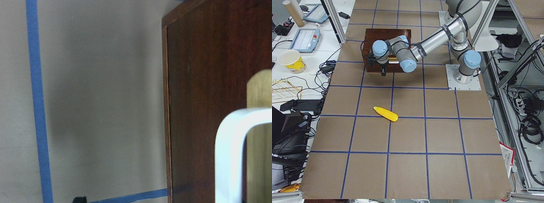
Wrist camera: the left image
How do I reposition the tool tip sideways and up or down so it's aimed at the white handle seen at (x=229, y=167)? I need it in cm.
3.8 cm to the right, 3.5 cm up

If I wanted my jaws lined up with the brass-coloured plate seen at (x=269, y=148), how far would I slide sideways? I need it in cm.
6.4 cm to the right

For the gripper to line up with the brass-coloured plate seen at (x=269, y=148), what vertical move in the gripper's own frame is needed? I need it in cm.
4.4 cm up

